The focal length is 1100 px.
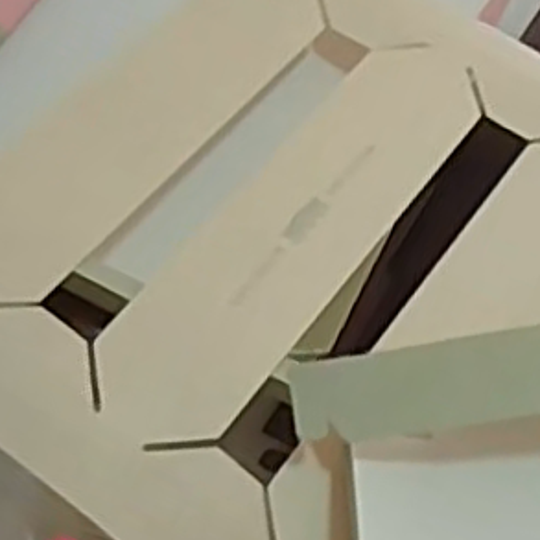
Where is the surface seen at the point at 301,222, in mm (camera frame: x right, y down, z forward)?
(18, -27, 639)

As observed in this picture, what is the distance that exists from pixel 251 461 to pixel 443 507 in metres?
0.125

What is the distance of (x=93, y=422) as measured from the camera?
555 mm

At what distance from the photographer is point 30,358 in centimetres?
56.3

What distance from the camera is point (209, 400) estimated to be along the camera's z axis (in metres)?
0.574

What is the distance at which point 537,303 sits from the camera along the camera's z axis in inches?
25.68

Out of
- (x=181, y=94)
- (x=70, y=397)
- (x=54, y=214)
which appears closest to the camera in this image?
(x=70, y=397)

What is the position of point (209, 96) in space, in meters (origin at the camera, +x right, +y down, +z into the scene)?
(-0.038, -0.106, 0.691)

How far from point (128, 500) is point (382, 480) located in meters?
0.131

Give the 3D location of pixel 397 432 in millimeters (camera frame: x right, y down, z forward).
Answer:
(67, 85, 574)

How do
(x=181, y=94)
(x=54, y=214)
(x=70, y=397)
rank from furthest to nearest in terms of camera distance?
(x=181, y=94) → (x=54, y=214) → (x=70, y=397)

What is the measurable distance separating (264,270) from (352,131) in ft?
0.387

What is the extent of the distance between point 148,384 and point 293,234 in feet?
0.414

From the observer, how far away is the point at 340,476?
1.888 feet

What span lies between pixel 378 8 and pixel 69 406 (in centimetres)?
36.2

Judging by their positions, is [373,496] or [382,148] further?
[382,148]

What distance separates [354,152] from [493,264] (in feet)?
0.350

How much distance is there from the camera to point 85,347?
1.889 ft

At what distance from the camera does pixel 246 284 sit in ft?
2.002

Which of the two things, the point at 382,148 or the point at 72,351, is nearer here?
the point at 72,351

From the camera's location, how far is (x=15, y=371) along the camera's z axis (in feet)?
1.821

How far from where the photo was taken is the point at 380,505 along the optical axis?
564mm

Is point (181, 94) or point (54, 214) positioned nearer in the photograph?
point (54, 214)
